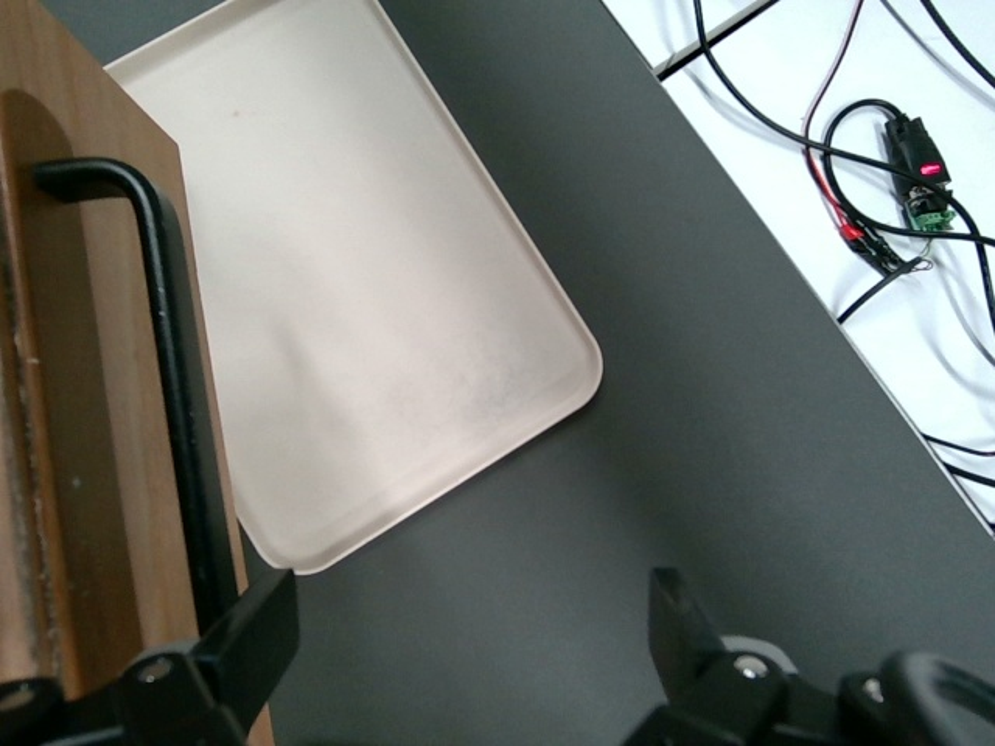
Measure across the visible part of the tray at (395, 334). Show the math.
Real size ≈ 38.6 cm
Edge pixels: (169, 34), (451, 486)
Apparent size = sqrt((451 - 169)^2 + (486 - 34)^2) = 533 px
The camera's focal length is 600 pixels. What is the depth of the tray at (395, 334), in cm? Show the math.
Depth = focal length * real size / apparent size = 600 * 38.6 / 533 = 43.5 cm
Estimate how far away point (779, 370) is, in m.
0.439
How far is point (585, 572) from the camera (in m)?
0.422
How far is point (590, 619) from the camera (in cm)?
42.0
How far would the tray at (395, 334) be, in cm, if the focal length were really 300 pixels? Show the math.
Depth = focal length * real size / apparent size = 300 * 38.6 / 533 = 21.7 cm
